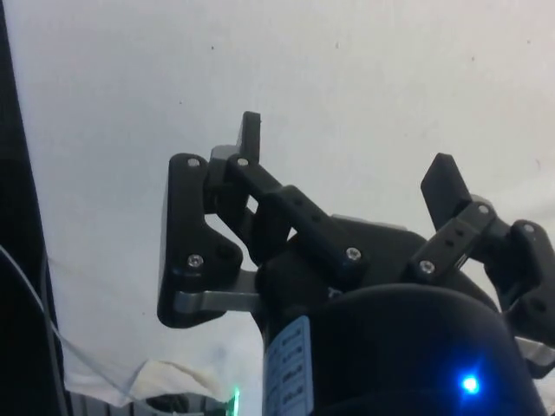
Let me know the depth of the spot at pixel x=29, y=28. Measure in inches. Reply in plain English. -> The distance between the lens and the spot at pixel x=29, y=28 is 19.2 inches.
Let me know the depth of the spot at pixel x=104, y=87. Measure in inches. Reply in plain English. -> The distance between the lens and the spot at pixel x=104, y=87 is 20.6 inches.
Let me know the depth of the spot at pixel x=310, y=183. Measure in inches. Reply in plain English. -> The distance between the lens and the spot at pixel x=310, y=183 is 23.2 inches.
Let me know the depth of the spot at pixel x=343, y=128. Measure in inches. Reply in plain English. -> The distance between the lens and the spot at pixel x=343, y=128 is 21.4 inches.
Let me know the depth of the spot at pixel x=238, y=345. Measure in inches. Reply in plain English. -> The distance between the lens and the spot at pixel x=238, y=345 is 31.0 inches.
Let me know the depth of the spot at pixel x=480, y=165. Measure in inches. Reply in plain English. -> The distance between the lens and the spot at pixel x=480, y=165 is 22.3 inches.
